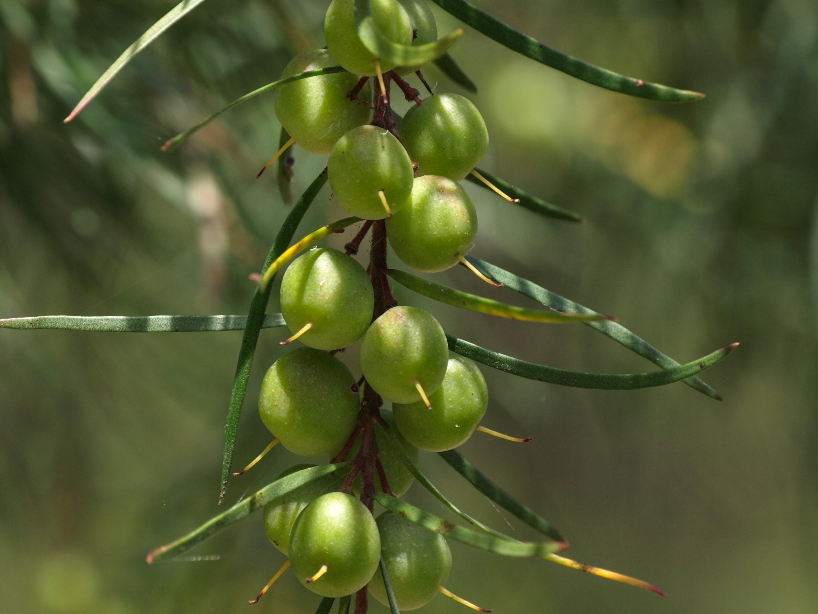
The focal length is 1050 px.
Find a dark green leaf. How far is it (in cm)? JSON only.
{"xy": [257, 321], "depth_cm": 11.5}
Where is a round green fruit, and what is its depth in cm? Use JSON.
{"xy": [309, 402], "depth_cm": 11.5}
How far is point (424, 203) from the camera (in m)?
0.113
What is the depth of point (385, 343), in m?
0.110
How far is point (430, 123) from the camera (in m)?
0.116
